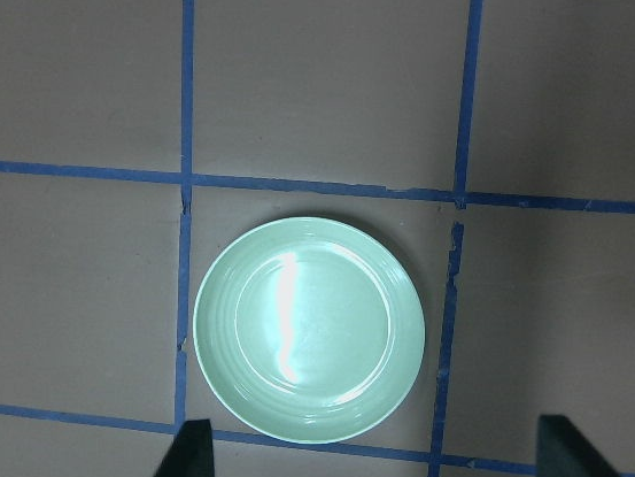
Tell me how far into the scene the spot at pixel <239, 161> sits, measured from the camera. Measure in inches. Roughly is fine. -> ~19 inches
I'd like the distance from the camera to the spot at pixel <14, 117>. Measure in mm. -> ~493 millimetres
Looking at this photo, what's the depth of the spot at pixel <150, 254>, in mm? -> ~496 millimetres
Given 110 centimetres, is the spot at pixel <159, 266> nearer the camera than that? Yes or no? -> Yes
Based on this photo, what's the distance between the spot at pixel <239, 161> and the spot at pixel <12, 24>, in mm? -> ~239 millimetres
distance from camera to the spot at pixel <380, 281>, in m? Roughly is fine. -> ~0.47 metres
